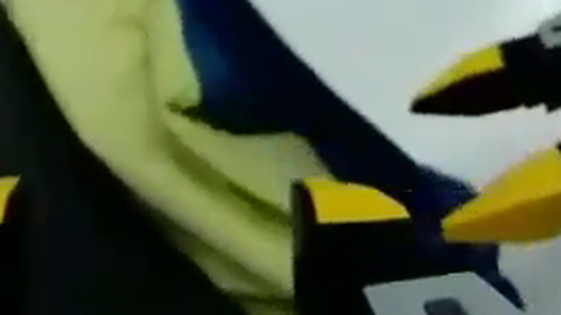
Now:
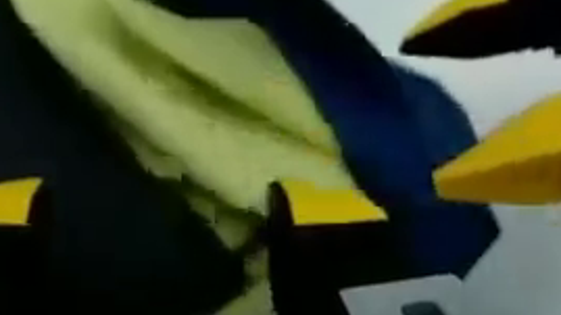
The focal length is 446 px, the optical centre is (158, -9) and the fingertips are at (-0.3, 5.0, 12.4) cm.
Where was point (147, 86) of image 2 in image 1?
[209, 205]
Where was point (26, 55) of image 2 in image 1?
[79, 166]
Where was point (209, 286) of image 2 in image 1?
out of view
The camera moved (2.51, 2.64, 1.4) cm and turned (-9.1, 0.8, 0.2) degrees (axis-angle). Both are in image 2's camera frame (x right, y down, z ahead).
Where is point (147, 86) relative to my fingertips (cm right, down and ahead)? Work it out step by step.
In image 1: (209, 205)
Lens distortion: too large to triangulate
Depth ≈ 18.0 cm
Right of the camera = (x - centre x) × depth / focal length = (147 - 158) × 18.0 / 446 = -0.4 cm
Down from the camera = (y - centre y) × depth / focal length = (86 - (-9)) × 18.0 / 446 = 3.8 cm
Offset = (right, down, depth) - fingertips = (-0.4, 3.8, 18.0) - (-0.3, 5.0, 12.4) = (-0.1, -1.2, 5.6) cm
Would the fingertips close on that exact spot? no
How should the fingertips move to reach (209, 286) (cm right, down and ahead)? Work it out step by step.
In image 1: out of view, so can't triangulate
Depth ≈ 13.4 cm
Right of the camera ≈ 1.9 cm
Down from the camera ≈ 10.6 cm
Offset = (right, down, depth) - fingertips = (1.9, 10.6, 13.4) - (-0.3, 5.0, 12.4) = (2.2, 5.6, 1.0) cm
Would the fingertips close on that exact spot? no
